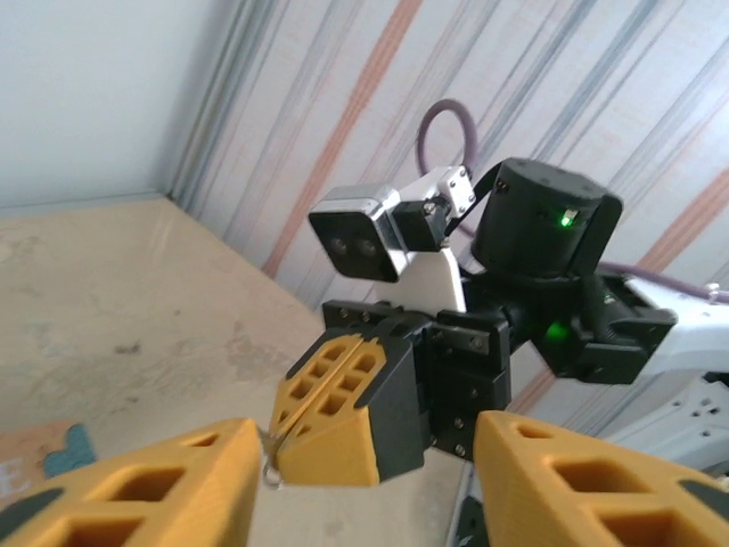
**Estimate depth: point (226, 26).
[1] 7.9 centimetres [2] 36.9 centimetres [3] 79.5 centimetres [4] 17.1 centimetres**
3

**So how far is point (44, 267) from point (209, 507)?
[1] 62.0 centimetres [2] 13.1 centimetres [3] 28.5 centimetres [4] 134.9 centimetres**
1

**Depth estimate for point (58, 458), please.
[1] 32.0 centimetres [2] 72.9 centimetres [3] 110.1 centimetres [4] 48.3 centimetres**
1

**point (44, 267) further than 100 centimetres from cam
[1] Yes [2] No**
2

